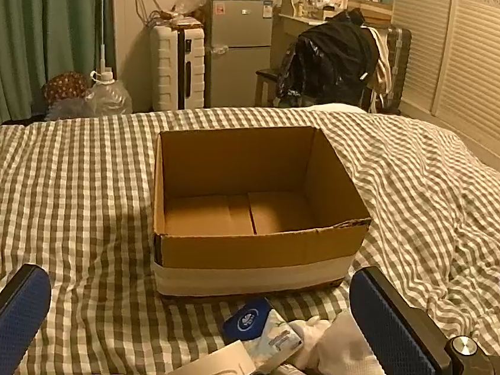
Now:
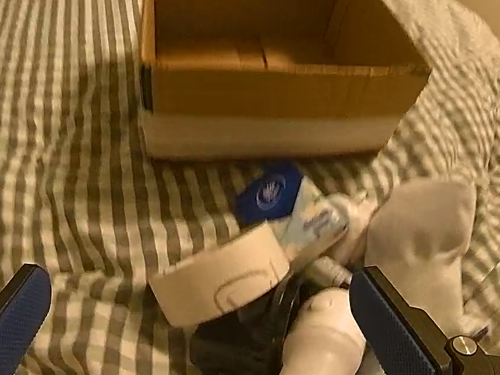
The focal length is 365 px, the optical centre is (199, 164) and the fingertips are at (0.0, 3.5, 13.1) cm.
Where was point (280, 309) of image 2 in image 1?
out of view
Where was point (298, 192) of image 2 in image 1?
[267, 319]
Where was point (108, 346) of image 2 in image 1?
out of view
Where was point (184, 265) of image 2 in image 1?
[182, 368]
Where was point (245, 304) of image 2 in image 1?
out of view
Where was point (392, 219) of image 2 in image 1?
[336, 334]
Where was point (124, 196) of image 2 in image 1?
[140, 322]
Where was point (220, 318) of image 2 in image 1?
out of view
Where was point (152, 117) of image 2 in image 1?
[161, 268]
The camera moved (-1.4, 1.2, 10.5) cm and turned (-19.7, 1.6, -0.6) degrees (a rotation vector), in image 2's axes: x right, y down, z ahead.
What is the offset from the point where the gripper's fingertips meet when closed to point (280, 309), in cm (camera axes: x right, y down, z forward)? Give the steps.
Match in image 1: out of view, so can't triangulate
Depth ≈ 17.2 cm
Right of the camera ≈ 4.1 cm
Down from the camera ≈ 7.4 cm
Offset = (right, down, depth) - fingertips = (4.1, 7.4, 17.2) - (0.0, 3.5, 13.1) = (4.1, 3.9, 4.1) cm
If I closed now, would that point be between the fingertips? no
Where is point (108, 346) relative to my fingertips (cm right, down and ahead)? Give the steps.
Match in image 1: out of view, so can't triangulate
Depth ≈ 17.1 cm
Right of the camera ≈ -4.8 cm
Down from the camera ≈ 9.6 cm
Offset = (right, down, depth) - fingertips = (-4.8, 9.6, 17.1) - (0.0, 3.5, 13.1) = (-4.8, 6.1, 4.0) cm
If I closed now, would that point be between the fingertips? no
